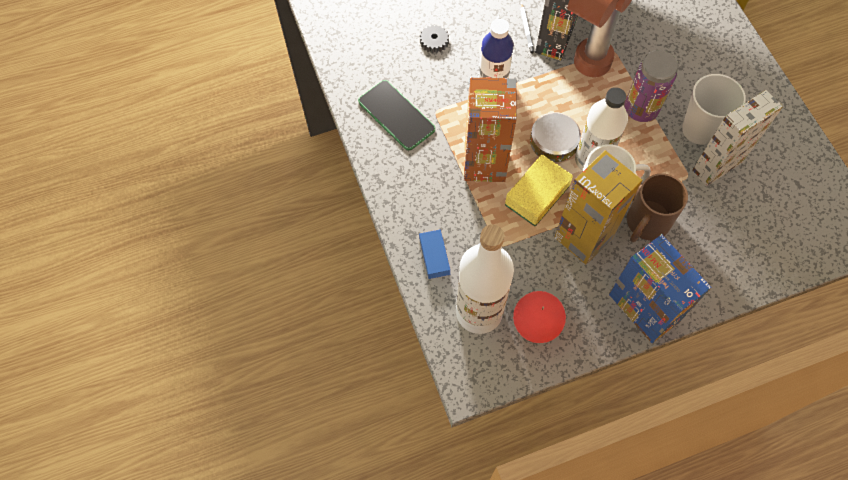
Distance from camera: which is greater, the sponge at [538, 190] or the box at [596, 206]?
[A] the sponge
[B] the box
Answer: A
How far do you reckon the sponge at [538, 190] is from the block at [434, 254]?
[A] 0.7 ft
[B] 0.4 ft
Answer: A
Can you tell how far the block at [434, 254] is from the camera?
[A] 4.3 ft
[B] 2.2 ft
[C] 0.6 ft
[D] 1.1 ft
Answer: A
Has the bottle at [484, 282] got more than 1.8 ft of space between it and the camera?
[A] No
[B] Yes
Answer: B
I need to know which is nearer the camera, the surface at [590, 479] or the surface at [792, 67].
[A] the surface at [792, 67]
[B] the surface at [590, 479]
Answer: B
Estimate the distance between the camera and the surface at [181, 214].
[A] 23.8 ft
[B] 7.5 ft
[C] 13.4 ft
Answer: B
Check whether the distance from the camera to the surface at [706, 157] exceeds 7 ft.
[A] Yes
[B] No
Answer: B
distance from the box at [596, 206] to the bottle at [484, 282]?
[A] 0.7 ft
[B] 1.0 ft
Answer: A
